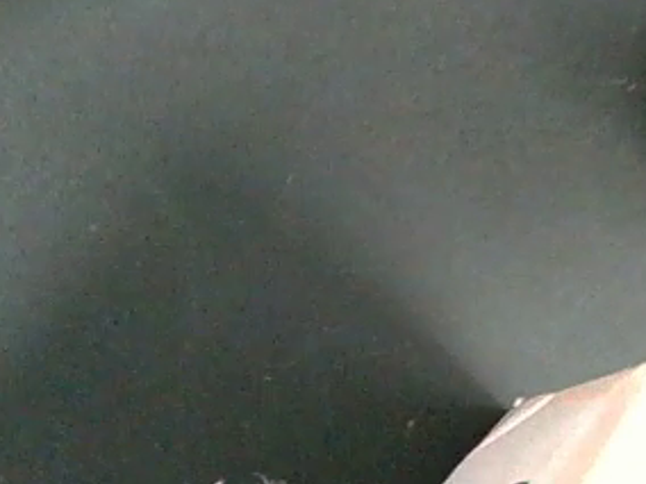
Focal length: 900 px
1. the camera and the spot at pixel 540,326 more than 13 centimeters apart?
yes
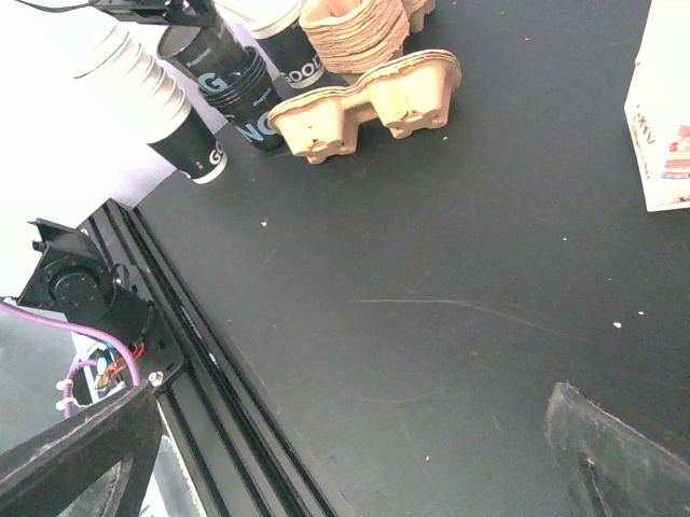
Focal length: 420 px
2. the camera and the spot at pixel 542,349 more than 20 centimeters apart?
yes
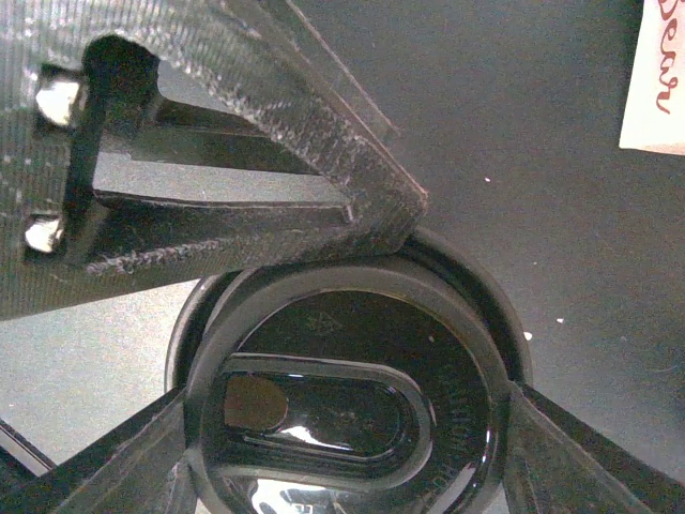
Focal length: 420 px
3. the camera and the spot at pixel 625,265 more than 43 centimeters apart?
no
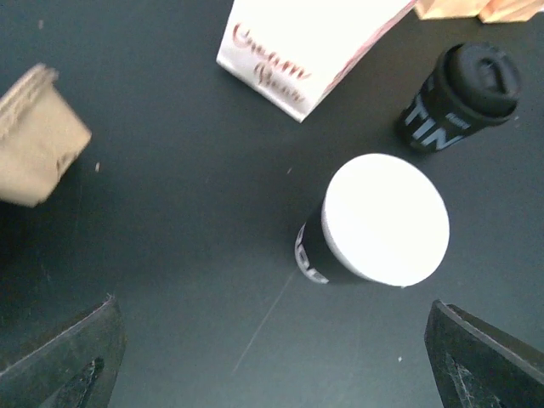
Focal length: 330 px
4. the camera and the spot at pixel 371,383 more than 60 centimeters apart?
no
